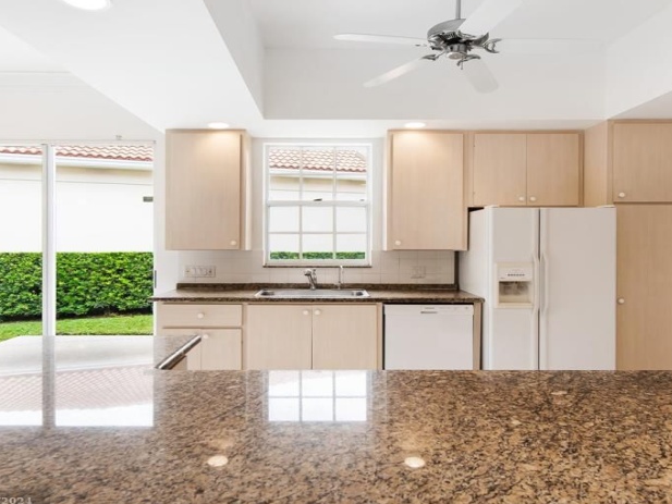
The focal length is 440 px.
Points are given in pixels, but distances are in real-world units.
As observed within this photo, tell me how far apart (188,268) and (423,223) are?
6.75 feet

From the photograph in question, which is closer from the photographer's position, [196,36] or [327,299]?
[196,36]

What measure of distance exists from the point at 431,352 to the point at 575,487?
2685mm

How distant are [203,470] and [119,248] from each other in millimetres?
3777

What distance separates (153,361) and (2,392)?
1.18 ft

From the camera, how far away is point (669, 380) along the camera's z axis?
3.50ft

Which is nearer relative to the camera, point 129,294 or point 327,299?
point 327,299

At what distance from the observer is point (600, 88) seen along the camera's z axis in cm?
330

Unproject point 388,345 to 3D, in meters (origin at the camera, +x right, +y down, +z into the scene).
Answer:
(0.38, 0.68, 3.23)

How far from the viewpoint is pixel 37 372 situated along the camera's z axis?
1.09 meters

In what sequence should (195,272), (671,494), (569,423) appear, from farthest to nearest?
1. (195,272)
2. (569,423)
3. (671,494)

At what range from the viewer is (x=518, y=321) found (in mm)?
3098

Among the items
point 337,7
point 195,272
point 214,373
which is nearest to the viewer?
point 214,373

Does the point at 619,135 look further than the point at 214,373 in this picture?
Yes

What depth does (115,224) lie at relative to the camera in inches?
155

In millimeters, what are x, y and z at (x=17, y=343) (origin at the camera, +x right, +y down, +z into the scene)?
(-1053, 302, 1432)

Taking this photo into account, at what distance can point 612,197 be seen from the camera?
3254 mm

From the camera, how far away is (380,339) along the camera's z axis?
325 centimetres

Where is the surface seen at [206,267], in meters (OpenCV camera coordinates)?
(-1.15, 0.13, 3.88)

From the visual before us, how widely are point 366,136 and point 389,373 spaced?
2.99 meters

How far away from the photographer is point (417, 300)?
10.6 feet

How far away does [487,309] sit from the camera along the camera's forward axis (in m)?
3.17

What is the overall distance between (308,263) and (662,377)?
304 cm
